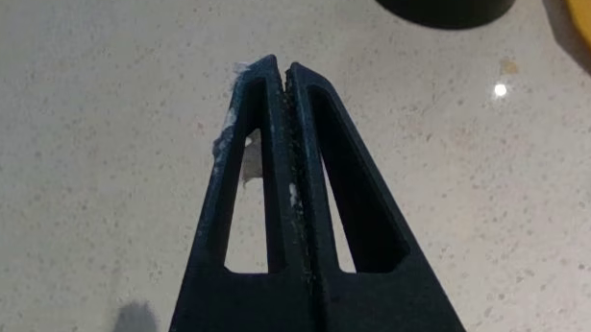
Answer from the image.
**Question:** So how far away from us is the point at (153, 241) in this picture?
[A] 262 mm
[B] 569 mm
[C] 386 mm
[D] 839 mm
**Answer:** [C] 386 mm

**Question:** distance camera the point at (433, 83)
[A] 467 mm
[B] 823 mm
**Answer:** [A] 467 mm

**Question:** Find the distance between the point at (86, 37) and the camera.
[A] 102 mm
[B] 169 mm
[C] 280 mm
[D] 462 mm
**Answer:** [D] 462 mm

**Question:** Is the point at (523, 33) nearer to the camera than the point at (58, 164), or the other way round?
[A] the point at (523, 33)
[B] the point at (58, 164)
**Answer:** [B] the point at (58, 164)

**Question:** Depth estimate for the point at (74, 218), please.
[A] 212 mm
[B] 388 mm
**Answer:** [B] 388 mm

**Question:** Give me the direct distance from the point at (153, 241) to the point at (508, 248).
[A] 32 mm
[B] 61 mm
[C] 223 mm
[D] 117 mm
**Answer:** [C] 223 mm

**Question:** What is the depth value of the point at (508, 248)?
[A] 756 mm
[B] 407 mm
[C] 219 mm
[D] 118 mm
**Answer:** [B] 407 mm

